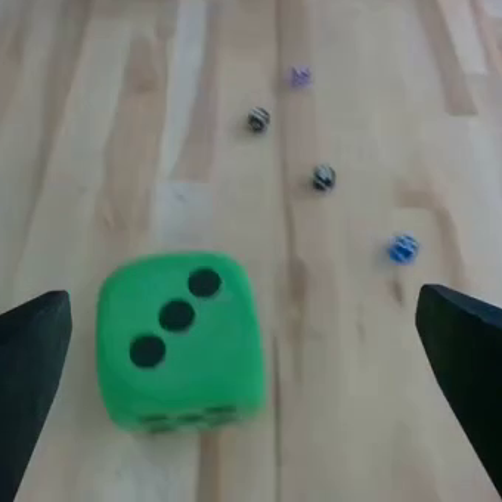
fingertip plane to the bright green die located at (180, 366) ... 87 mm.
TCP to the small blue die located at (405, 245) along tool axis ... 206 mm.
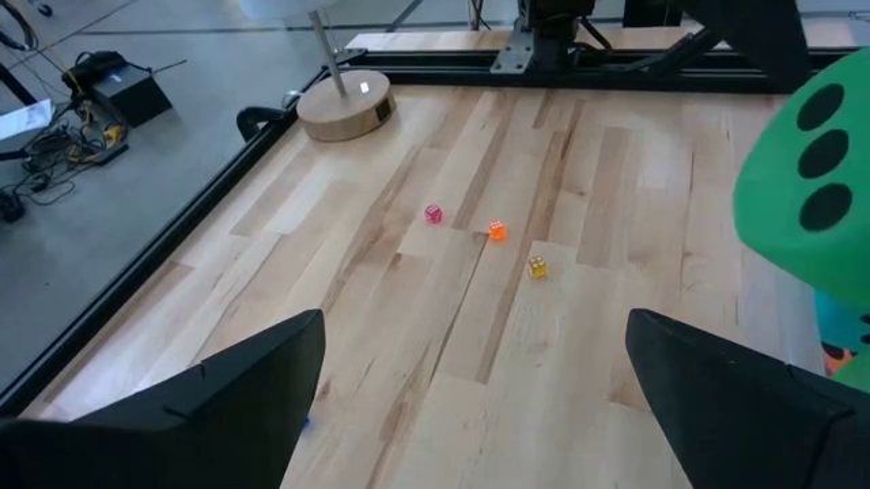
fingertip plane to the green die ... 57 mm.
